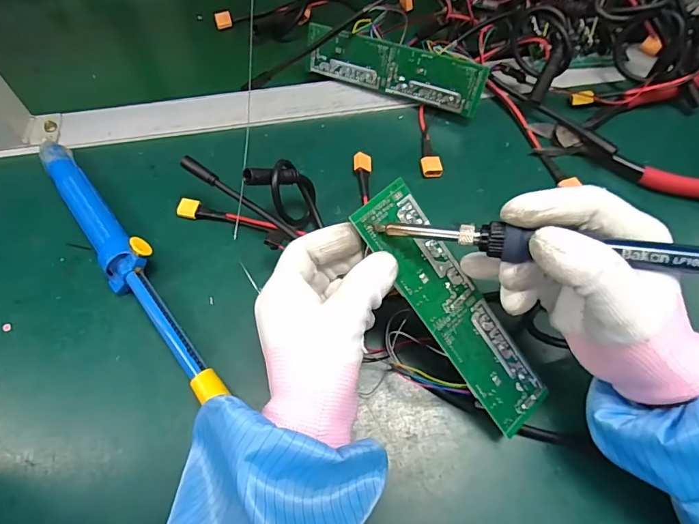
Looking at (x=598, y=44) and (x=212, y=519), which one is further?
(x=598, y=44)

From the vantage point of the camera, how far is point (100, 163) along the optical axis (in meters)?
0.41

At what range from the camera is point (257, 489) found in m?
0.21

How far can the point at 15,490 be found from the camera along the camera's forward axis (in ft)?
0.93

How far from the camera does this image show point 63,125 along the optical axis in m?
0.43

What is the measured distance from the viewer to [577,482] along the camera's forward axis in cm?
30.8

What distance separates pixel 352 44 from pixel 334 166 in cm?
12.2

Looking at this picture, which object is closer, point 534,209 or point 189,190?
point 534,209

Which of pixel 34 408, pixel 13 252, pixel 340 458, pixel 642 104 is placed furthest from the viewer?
pixel 642 104

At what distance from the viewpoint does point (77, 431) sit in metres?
0.30

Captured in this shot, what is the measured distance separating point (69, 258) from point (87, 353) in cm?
9.0

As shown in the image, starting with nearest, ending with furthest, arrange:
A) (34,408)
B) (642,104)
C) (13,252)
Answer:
(34,408) < (13,252) < (642,104)

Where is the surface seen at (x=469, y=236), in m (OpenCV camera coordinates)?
(0.065, -0.014, 0.254)

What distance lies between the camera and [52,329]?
0.33m

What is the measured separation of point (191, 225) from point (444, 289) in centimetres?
21.9

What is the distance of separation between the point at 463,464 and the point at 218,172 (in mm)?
316

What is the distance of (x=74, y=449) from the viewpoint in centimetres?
29.9

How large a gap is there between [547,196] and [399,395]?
166 millimetres

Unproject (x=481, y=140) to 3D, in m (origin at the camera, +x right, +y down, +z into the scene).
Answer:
(0.122, -0.113, 0.435)

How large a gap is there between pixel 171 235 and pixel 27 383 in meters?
0.15

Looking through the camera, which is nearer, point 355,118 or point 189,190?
point 189,190

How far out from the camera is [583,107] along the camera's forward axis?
0.45 metres

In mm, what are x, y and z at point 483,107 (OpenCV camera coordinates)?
(128, -150, 452)
